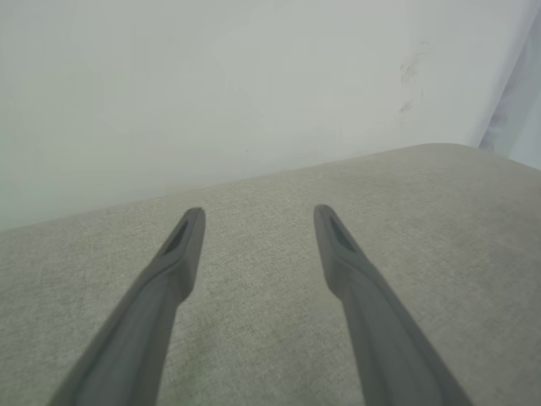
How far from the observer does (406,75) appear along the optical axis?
63.0 centimetres

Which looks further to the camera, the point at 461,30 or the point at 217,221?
the point at 461,30

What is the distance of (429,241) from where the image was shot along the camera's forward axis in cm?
24.2

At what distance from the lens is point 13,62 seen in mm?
307

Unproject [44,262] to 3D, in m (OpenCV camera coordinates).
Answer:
(-0.177, 0.046, 0.214)

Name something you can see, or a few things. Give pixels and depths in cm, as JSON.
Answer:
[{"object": "pale wall", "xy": [139, 84], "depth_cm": 38.3}]

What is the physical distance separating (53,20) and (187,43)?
0.160 meters

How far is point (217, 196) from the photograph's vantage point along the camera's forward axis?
0.306m

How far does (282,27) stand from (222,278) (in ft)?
1.395

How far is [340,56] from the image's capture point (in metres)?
0.525

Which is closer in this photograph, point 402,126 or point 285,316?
point 285,316

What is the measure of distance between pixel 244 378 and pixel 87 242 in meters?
0.181

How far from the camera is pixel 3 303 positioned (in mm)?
179

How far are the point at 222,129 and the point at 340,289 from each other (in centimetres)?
43.5

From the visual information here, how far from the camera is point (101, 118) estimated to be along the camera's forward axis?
380mm

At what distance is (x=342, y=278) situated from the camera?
0.267 feet

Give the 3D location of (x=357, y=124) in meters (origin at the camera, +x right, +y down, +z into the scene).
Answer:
(0.199, -0.182, 0.630)

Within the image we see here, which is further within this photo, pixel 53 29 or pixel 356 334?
pixel 53 29
